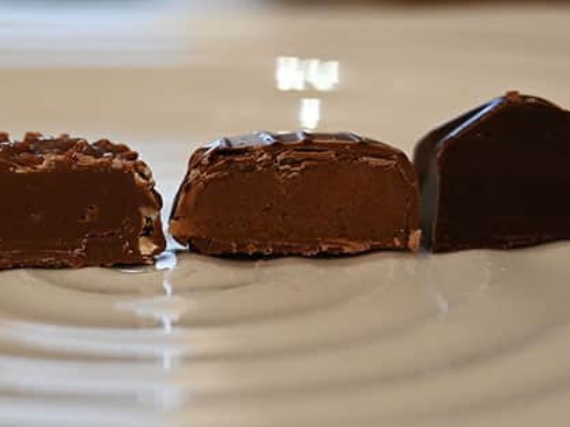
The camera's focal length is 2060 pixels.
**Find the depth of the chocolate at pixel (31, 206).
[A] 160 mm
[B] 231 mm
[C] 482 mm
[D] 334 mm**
B

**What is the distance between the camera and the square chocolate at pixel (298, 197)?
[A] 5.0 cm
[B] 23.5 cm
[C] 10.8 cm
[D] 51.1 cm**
B

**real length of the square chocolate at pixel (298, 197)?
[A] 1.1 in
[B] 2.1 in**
A

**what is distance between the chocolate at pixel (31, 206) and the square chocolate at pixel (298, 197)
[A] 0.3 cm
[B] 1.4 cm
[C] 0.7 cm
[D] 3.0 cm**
D

